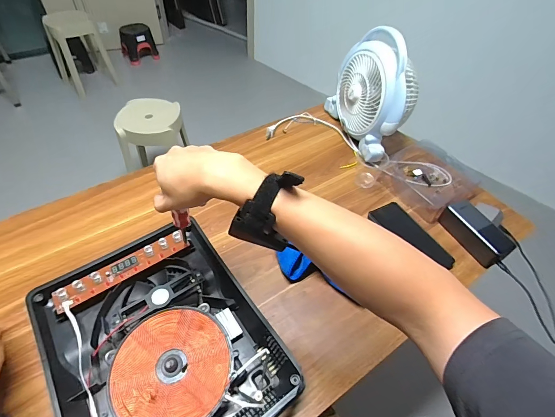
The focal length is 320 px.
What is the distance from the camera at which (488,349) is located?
0.839 ft

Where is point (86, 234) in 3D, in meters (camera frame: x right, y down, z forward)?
(-0.380, 0.051, 0.637)

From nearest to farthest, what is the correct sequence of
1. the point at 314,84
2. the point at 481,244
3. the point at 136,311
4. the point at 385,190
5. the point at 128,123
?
1. the point at 136,311
2. the point at 481,244
3. the point at 385,190
4. the point at 128,123
5. the point at 314,84

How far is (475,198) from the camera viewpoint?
2.537ft

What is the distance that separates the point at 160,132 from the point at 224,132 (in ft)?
3.391

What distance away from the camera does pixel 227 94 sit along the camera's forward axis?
2337 millimetres

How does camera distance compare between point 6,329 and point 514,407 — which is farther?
point 6,329

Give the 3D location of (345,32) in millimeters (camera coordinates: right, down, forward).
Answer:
(370, -959, 1717)

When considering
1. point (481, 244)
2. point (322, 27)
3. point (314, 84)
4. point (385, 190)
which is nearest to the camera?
point (481, 244)

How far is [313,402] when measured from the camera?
18.26 inches

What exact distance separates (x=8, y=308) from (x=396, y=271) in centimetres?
60.3

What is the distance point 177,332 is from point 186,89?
2318 mm

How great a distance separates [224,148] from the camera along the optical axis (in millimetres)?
805

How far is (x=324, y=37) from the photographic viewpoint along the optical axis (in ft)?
6.377

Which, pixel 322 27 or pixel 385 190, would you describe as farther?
pixel 322 27

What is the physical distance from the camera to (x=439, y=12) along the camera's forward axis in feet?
3.728

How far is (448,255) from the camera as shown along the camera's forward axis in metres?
0.626

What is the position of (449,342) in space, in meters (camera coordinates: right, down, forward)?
(0.141, 0.110, 0.271)

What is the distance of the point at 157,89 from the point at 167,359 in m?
2.434

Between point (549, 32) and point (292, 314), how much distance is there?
75.8 cm

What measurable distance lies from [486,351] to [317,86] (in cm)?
207.0

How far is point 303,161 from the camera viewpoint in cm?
80.5

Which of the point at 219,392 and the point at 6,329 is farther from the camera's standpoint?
the point at 6,329
